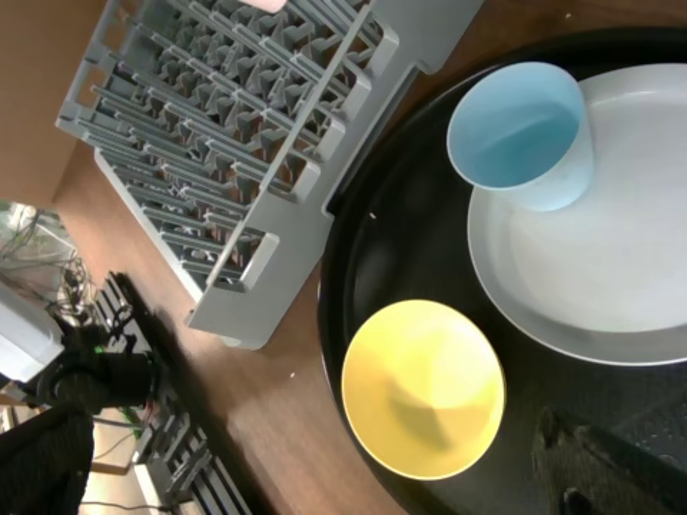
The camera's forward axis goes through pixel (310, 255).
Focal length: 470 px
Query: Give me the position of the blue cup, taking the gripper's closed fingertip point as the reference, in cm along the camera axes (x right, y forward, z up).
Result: (14.3, 22.1, 11.8)
